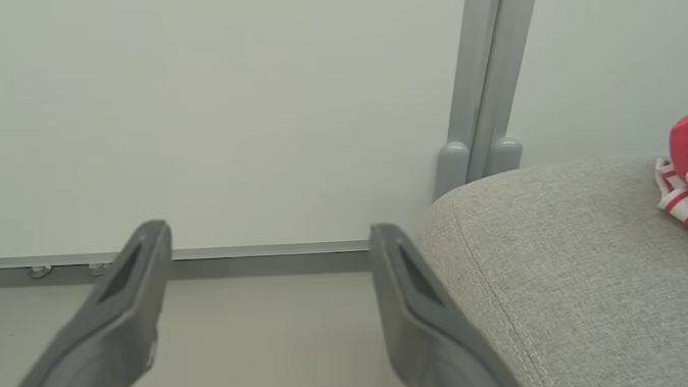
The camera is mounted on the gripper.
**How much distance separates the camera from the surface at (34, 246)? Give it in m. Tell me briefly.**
Maybe 0.678 m.

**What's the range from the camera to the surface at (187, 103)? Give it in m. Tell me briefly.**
I'd estimate 0.600 m.

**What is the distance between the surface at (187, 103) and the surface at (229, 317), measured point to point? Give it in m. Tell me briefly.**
It comes to 0.311 m.

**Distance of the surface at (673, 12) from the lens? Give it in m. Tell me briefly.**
About 0.621 m.

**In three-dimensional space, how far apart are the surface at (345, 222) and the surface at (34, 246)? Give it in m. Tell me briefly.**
I get 0.464 m.

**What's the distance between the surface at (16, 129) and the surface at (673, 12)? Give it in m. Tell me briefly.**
Roughly 0.793 m in a straight line.

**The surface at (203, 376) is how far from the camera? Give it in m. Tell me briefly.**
0.618 m from the camera.

